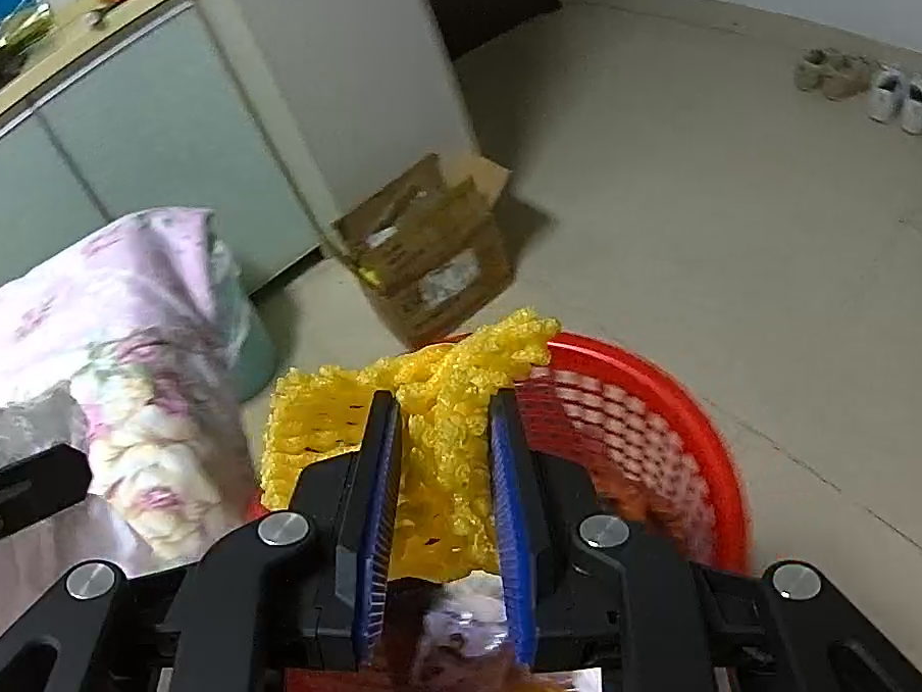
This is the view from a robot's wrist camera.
**Question:** Which way, left or right, should the cardboard box at pixel column 424, row 246 be dragged across the image to reach the red basket at pixel column 605, row 411?
**Answer:** right

**Question:** To be placed on the cardboard box at pixel column 424, row 246, does the red basket at pixel column 605, row 411 have to go down or up in the frame?
**Answer:** up

**Question:** Quick check: is the cardboard box at pixel column 424, row 246 too wide for fingers that open to 10cm? Reply YES or NO.
**Answer:** YES

**Question:** i need to know: does the cardboard box at pixel column 424, row 246 go farther from the camera or closer to the camera when it's moved to the red basket at pixel column 605, row 411?
**Answer:** closer

